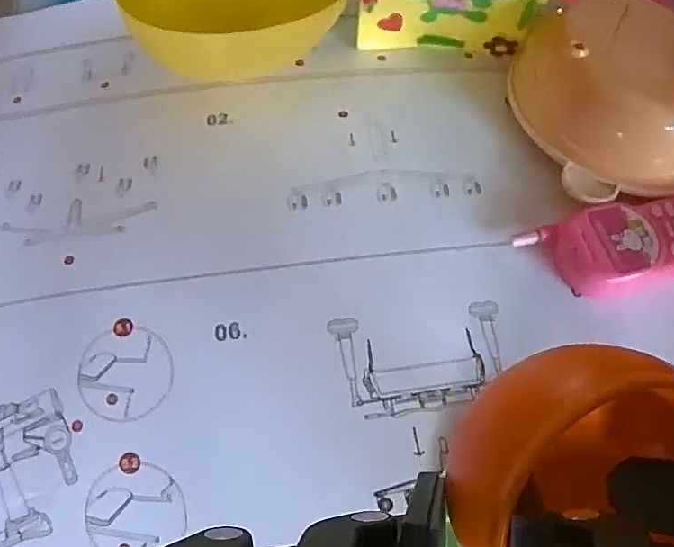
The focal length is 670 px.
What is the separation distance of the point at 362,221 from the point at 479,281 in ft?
0.165

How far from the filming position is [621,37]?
0.255 metres

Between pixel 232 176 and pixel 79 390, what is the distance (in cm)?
10.3

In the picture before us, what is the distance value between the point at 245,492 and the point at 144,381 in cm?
5.2

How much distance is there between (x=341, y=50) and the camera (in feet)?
1.009

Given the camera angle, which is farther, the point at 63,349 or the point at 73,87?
the point at 73,87

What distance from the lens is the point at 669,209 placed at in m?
0.252

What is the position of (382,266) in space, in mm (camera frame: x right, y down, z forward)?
(17, -2, 249)

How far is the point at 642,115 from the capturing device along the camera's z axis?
0.239 m

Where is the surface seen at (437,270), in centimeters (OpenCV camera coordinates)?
(3.8, -0.1, 25.0)

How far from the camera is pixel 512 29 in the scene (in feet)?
0.963

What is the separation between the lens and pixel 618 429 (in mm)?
132

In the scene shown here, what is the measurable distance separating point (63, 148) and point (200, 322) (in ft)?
0.354

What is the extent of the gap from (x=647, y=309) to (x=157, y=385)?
0.186 meters

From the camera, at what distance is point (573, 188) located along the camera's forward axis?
25.6 centimetres

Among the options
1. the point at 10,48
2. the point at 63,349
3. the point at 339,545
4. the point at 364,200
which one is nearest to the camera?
the point at 339,545

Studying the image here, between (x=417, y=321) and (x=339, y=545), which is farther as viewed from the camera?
(x=417, y=321)

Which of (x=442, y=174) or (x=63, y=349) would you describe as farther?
(x=442, y=174)

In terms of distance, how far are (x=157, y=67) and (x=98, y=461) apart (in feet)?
0.589

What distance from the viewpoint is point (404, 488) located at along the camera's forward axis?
20.8cm

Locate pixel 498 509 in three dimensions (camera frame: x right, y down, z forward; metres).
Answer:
(0.029, 0.043, 0.116)

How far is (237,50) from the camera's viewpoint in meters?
0.252

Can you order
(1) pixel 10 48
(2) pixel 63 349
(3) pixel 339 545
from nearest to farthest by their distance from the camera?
1. (3) pixel 339 545
2. (2) pixel 63 349
3. (1) pixel 10 48
